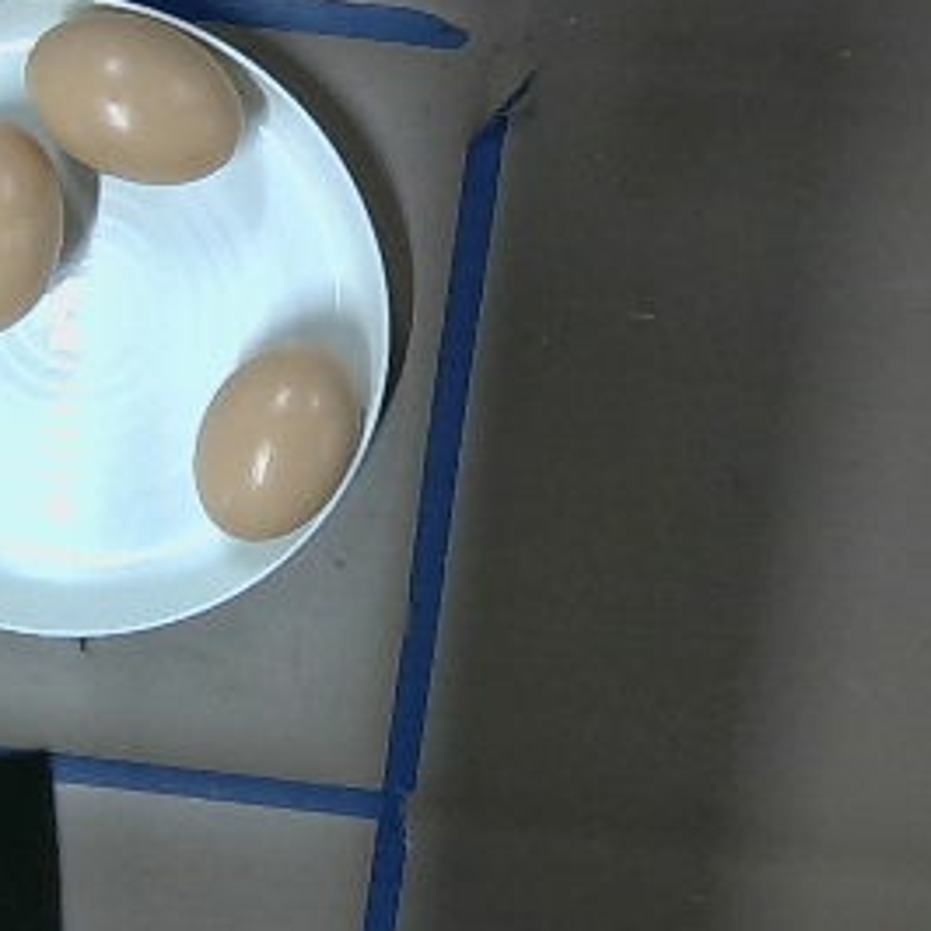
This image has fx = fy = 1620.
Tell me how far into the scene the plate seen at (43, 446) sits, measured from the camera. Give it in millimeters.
471

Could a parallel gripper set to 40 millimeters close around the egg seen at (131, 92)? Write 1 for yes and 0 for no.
0

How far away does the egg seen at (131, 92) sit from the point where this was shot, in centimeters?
41

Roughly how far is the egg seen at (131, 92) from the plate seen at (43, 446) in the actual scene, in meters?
0.12

